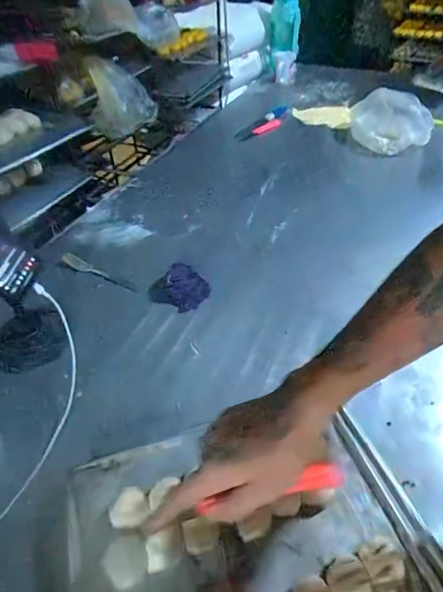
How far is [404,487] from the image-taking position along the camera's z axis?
469 millimetres

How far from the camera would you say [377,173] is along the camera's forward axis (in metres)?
1.032

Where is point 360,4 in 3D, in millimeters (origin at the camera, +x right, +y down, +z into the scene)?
(725, -1527, 2090)

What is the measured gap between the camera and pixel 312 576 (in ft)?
1.263

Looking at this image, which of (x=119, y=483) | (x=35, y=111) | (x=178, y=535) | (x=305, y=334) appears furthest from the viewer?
(x=35, y=111)

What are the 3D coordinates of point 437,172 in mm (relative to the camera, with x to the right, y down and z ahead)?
(570, -325, 1052)

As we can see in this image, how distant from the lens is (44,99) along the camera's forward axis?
0.718m

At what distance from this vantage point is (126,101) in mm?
865

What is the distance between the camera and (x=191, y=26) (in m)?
1.029

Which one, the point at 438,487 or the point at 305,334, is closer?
the point at 438,487

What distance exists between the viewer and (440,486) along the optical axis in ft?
1.527

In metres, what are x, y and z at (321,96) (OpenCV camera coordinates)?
(0.369, -0.731, 1.467)

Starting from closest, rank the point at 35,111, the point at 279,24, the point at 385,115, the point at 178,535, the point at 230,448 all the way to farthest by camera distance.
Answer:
the point at 230,448
the point at 178,535
the point at 35,111
the point at 385,115
the point at 279,24

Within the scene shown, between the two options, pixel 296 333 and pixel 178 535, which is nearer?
pixel 178 535

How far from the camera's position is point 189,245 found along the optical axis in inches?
32.53

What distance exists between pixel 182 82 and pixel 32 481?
3.522ft

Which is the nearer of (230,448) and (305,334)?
(230,448)

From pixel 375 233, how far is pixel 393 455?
608 millimetres

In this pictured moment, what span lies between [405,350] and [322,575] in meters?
0.232

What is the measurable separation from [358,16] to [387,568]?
8.116 feet

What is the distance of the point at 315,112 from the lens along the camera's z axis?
125.5cm

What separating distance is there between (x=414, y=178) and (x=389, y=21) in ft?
5.354

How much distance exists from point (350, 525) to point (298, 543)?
0.060 meters
